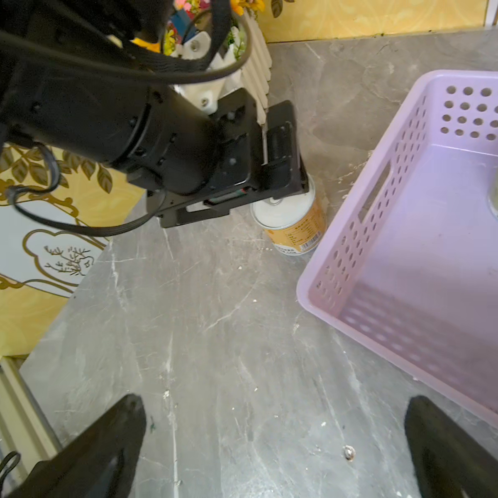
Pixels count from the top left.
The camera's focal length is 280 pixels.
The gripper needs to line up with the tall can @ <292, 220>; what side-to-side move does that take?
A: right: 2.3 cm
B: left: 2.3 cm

A

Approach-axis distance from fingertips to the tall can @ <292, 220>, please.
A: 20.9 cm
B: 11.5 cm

A

